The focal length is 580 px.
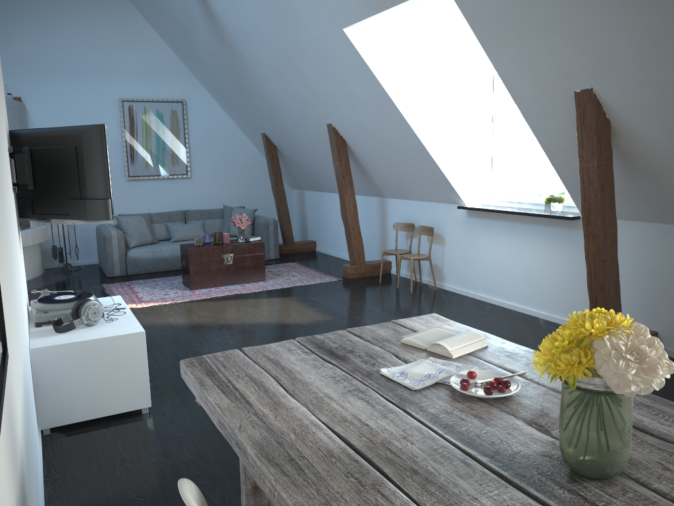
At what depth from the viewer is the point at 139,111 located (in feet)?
28.5

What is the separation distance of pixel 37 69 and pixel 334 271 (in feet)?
16.3

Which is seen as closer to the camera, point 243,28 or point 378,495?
point 378,495

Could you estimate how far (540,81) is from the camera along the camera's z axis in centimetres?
392

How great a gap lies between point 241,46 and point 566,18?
4428mm

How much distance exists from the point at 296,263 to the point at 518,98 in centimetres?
466

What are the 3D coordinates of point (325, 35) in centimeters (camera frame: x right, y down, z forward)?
(-11, -201, 541)

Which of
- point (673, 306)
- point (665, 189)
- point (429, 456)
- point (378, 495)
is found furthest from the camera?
point (673, 306)

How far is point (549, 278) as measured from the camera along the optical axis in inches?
202

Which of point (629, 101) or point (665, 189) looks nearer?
point (629, 101)

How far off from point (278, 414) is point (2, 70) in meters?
8.14

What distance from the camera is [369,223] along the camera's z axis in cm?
781

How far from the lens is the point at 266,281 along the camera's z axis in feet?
23.4

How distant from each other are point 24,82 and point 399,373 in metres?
8.06

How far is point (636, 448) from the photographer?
4.54 feet

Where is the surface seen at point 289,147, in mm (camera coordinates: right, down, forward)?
(-692, -1533, 8468)

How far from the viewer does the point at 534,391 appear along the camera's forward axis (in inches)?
67.9

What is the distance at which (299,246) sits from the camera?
924 cm

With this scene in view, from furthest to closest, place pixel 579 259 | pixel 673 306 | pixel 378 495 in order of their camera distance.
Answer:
pixel 579 259, pixel 673 306, pixel 378 495

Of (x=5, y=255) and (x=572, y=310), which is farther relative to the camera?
(x=572, y=310)

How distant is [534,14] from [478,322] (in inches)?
104

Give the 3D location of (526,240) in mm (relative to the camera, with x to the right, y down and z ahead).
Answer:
(1734, -117, 5329)

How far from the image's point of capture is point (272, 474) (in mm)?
1315
